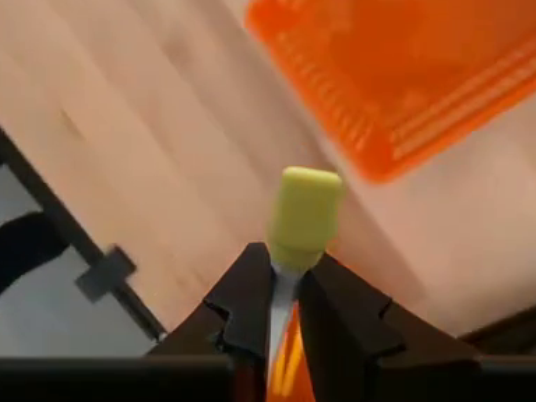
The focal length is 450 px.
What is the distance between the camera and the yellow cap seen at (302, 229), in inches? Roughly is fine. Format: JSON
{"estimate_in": 3}
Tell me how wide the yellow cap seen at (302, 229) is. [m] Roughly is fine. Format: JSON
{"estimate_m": 0.01}
